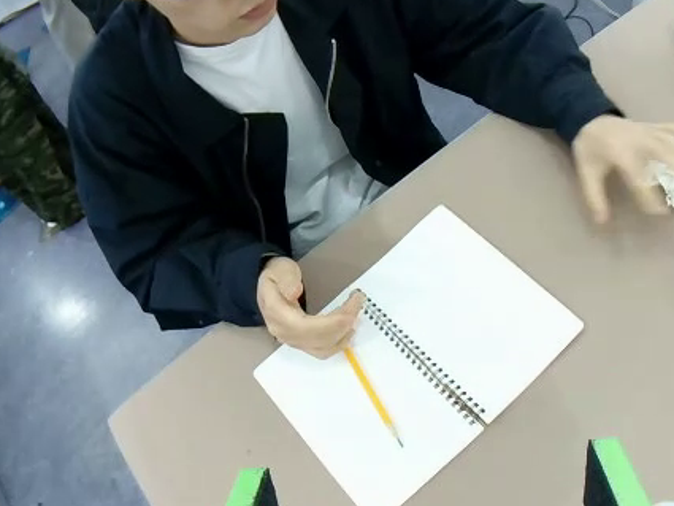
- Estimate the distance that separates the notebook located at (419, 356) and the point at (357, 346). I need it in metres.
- 0.07 metres.
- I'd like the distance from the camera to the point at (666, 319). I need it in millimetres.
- 511 millimetres.
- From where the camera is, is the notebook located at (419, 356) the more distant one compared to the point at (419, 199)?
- No.
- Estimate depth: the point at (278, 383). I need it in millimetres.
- 590 millimetres.
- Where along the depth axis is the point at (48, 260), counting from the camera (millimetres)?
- 1974 millimetres.
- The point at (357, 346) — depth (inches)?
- 23 inches.
